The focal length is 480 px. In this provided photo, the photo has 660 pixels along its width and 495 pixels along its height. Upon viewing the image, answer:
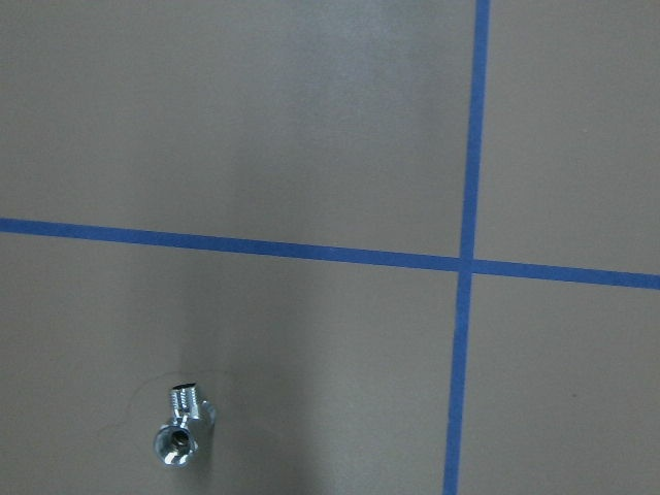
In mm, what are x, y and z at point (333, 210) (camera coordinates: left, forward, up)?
(-2, 341, 25)

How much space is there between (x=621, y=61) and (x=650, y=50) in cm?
2.3

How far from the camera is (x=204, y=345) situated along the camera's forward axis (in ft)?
1.11

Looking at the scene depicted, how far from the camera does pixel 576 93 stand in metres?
0.34

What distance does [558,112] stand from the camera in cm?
34.2

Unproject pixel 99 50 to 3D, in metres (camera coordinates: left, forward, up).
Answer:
(0.167, 0.343, 0.141)

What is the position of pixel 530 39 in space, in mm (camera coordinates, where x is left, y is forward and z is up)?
(-145, 344, 149)

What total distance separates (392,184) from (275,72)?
0.12 metres

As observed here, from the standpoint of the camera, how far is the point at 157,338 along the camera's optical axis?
33.9 centimetres

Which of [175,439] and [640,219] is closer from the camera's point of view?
[175,439]

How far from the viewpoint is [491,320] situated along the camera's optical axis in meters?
0.34

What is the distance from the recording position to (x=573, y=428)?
1.111 ft

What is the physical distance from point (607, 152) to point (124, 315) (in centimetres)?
36.6

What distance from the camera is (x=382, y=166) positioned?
0.34 meters

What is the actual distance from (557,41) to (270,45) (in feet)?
0.68

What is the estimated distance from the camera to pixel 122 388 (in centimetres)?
33.9

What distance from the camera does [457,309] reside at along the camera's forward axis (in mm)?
340

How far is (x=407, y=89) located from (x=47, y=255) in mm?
284

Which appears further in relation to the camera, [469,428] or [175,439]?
[469,428]

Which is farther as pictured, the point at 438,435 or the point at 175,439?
the point at 438,435

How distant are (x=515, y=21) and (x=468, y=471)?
32.6 centimetres
